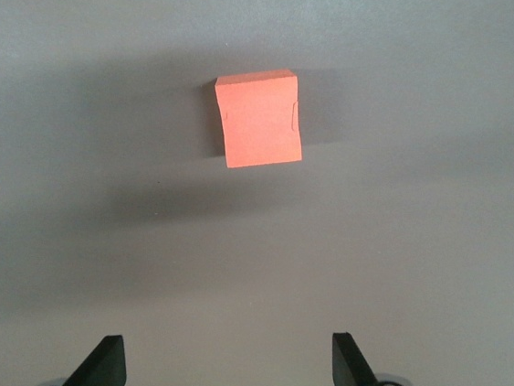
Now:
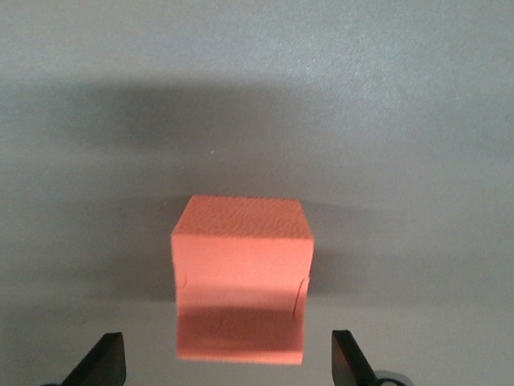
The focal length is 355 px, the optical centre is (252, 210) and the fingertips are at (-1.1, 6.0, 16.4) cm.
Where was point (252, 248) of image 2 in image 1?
[261, 87]
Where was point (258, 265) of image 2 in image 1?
[269, 100]
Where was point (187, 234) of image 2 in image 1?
[224, 84]
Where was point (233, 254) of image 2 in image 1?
[251, 93]
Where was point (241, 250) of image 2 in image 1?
[255, 89]
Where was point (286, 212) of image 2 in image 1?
[279, 71]
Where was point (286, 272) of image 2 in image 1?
[283, 99]
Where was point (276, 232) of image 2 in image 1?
[274, 76]
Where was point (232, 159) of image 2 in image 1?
[240, 46]
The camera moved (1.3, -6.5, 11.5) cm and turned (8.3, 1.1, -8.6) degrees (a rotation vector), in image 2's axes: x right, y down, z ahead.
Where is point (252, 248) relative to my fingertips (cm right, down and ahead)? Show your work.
In image 1: (261, 87)
Lens distortion: small
Without the rotation = (261, 87) rotated by (-8.3, -1.1, 8.6) degrees = (268, 144)
Shift in y = 144 − 248 = -104 px
Pixels from centre = 144 − 210 = -66 px
Depth = (focal length × move down − pixels from centre × move ahead) / shift = (355 × (-6.5) − (-66) × 11.5) / (-104) = (-2307.5 − (-759)) / (-104) = -1548.5 / (-104) = 14.9 cm
Right of the camera = (x − centre x) × depth / focal length = (252 − 252) × 14.9 / 355 = 0.0 cm
Down from the camera = (y − centre y) × depth / focal length = (248 − 210) × 14.9 / 355 = 1.6 cm
Offset = (right, down, depth) − fingertips = (0.0, 1.6, 14.9) − (-1.1, 6.0, 16.4) = (1.1, -4.4, -1.5) cm
Between the fingers? no
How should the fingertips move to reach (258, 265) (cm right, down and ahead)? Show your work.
In image 1: (269, 100)
Lens distortion: small
Without the rotation = (269, 100) rotated by (-8.3, -1.1, 8.6) degrees = (274, 157)
Shift in y = 157 − 265 = -108 px
Pixels from centre = 157 − 210 = -53 px
Depth = (focal length × move down − pixels from centre × move ahead) / shift = (355 × (-6.5) − (-53) × 11.5) / (-108) = (-2307.5 − (-609.5)) / (-108) = -1698 / (-108) = 15.7 cm
Right of the camera = (x − centre x) × depth / focal length = (258 − 252) × 15.7 / 355 = 0.3 cm
Down from the camera = (y − centre y) × depth / focal length = (265 − 210) × 15.7 / 355 = 2.4 cm
Offset = (right, down, depth) − fingertips = (0.3, 2.4, 15.7) − (-1.1, 6.0, 16.4) = (1.4, -3.6, -0.7) cm
Between the fingers? no
